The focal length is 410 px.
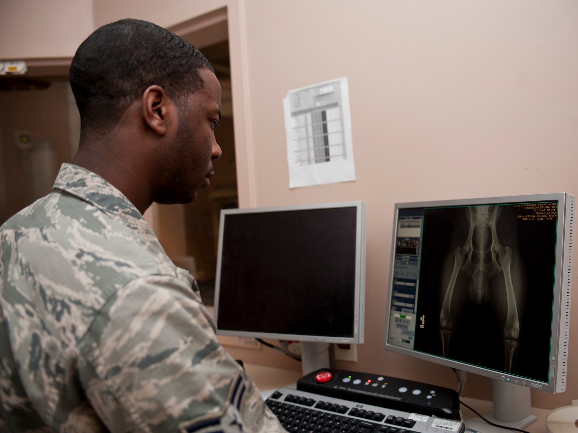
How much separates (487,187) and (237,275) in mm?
711

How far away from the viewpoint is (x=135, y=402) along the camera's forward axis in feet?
1.42

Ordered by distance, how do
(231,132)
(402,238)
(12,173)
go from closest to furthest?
(402,238), (12,173), (231,132)

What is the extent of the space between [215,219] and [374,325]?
1.33m

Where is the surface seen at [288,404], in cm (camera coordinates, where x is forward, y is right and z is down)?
(93, 0, 42)

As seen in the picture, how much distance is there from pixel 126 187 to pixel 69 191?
9cm

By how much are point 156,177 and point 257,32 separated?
3.09 ft

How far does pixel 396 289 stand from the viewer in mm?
1019

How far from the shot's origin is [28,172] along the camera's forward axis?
2.09m

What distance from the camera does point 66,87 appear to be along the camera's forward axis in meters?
2.04

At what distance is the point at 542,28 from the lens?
98 cm

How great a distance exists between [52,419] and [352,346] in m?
0.91

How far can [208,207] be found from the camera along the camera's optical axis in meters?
2.35

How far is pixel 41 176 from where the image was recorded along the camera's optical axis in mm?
2109

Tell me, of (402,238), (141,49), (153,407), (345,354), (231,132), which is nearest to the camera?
(153,407)

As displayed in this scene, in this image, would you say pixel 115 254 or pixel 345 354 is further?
pixel 345 354

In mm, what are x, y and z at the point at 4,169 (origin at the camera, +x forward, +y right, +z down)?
(2024, -1387, -230)

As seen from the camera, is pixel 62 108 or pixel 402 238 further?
pixel 62 108

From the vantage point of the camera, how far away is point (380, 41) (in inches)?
47.0

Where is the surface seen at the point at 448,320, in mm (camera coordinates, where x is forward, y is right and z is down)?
(901, 347, 226)

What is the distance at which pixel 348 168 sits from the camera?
1258 mm

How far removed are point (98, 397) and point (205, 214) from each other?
6.34ft
